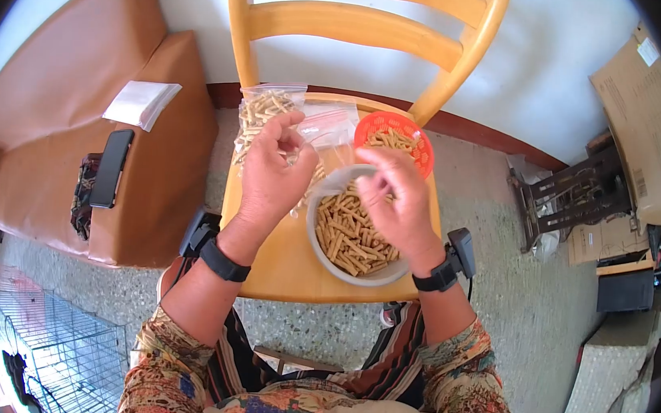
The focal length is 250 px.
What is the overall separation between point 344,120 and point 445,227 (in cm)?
68.7

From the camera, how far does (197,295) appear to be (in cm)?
23.2

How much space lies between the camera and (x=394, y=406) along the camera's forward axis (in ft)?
0.80

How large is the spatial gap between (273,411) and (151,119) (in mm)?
527

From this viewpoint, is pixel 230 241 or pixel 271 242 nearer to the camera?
pixel 230 241

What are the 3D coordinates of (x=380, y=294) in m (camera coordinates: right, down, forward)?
(0.090, 0.157, 0.416)

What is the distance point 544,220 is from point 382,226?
109.4 cm

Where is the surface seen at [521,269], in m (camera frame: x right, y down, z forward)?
(0.989, 0.305, 0.950)

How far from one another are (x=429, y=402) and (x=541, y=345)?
1.33m

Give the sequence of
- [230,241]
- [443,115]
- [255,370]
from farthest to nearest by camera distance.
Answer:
[443,115], [255,370], [230,241]

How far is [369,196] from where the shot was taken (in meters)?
0.27

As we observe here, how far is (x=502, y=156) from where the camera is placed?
109.7cm

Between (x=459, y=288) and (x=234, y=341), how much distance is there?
1.153 feet

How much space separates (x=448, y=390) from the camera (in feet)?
0.78

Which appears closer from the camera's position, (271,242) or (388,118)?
(271,242)

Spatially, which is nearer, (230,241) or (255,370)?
(230,241)

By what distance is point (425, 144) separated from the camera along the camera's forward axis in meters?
0.47

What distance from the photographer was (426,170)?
1.490 feet

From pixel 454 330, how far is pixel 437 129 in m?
1.06

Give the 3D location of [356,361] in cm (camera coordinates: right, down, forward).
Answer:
(9.6, 54.9, 74.6)

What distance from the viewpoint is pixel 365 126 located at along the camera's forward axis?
18.19 inches

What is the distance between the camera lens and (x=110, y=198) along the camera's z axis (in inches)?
12.46

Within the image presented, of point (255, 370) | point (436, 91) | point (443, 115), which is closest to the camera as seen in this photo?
point (255, 370)
